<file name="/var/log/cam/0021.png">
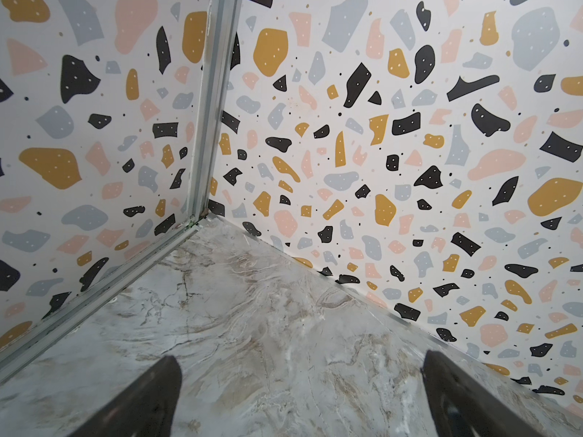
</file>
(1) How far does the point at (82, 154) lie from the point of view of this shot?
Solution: 315mm
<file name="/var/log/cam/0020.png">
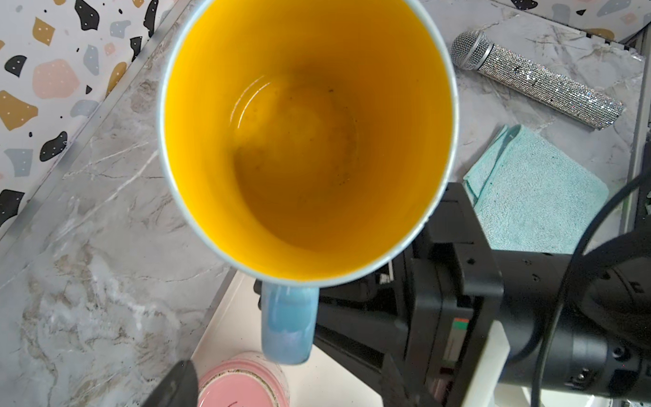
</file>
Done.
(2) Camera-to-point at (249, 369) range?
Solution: 261mm
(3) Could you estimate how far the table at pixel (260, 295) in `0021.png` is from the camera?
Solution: 446mm
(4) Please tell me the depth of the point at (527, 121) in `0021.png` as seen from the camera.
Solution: 345mm
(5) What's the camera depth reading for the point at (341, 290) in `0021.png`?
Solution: 527mm
